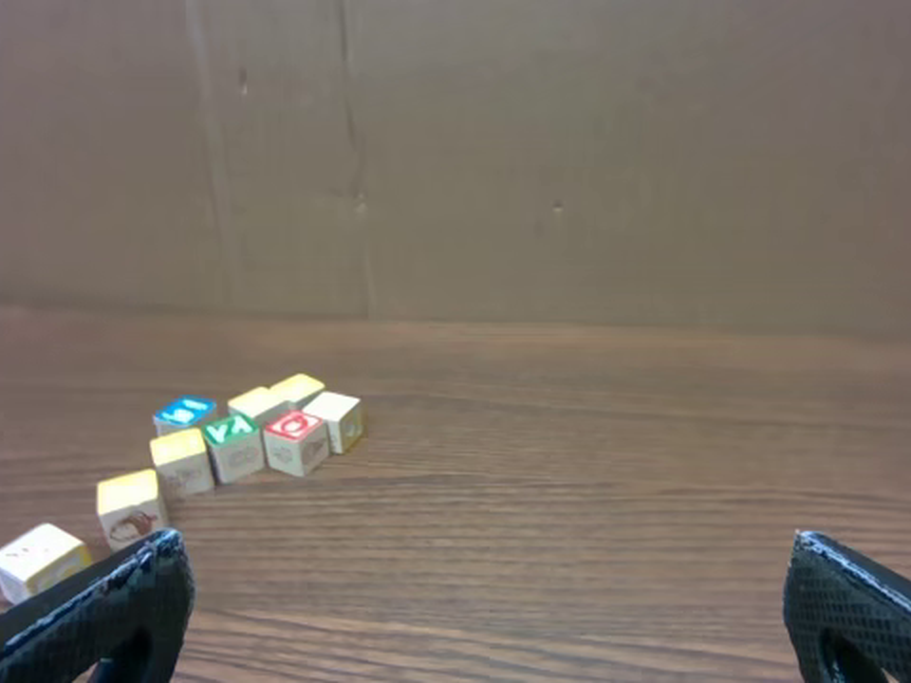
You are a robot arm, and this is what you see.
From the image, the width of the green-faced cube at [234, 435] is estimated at three centimetres.
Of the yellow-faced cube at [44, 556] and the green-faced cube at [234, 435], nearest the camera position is the yellow-faced cube.
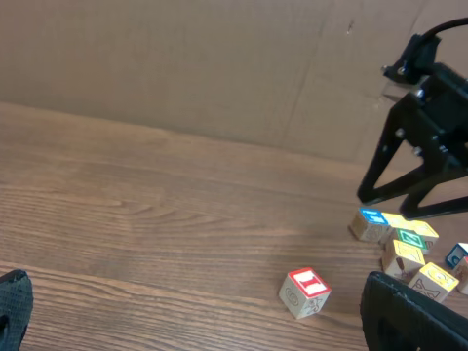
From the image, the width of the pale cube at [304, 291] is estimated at four centimetres.
